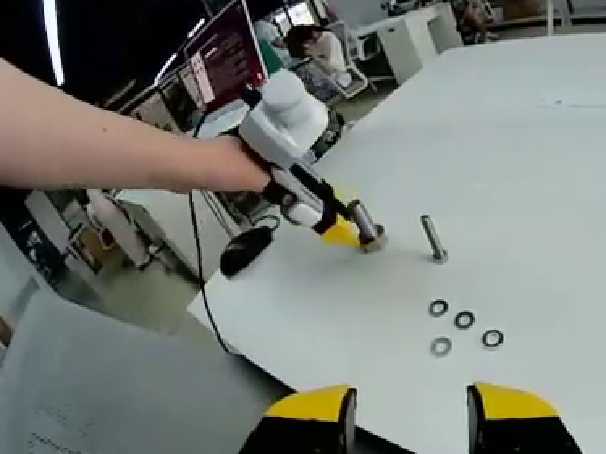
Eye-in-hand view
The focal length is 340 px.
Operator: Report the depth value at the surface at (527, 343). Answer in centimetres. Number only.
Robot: 21.6
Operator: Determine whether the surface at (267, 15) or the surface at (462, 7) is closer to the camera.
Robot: surface at (462, 7)
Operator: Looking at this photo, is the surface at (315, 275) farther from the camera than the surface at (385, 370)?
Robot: Yep
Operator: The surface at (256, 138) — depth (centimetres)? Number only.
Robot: 31.3
